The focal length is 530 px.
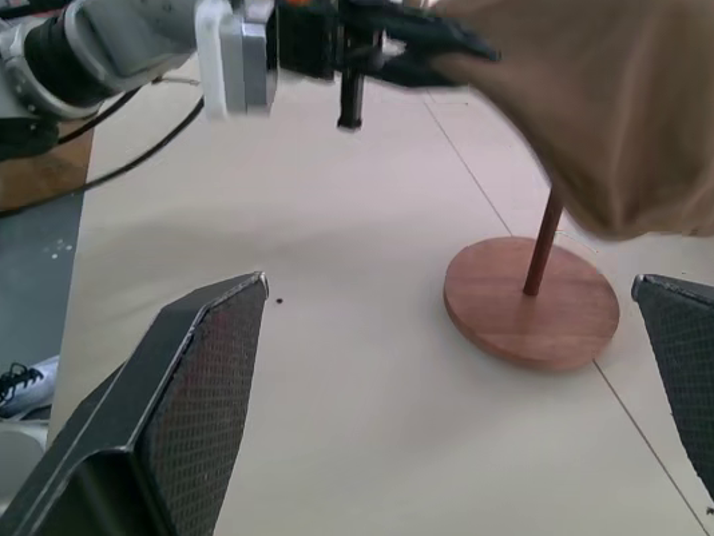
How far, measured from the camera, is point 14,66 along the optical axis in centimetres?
34.7

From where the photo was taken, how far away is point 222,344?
8.0 centimetres

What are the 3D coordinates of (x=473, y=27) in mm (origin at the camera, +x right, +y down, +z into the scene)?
(64, -132, 282)

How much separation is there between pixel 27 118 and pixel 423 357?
324 mm

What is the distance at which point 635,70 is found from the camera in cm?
26.0

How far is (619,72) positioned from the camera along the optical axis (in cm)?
26.1

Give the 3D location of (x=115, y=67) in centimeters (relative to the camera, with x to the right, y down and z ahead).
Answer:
(-15.6, -13.0, 34.1)

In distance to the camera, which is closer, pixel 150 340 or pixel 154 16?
pixel 150 340

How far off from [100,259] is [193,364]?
1.418ft

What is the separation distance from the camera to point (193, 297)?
84 mm

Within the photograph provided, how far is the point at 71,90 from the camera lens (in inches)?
13.92

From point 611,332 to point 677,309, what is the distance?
1.132 feet

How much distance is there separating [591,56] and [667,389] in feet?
0.747

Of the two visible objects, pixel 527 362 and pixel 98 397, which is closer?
pixel 98 397

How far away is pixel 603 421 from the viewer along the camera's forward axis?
1.161 feet

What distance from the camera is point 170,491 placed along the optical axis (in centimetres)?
6.4

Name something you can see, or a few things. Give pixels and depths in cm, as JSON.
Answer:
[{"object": "cap", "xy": [623, 80], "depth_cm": 26.1}]

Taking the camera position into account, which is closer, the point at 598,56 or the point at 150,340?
the point at 150,340
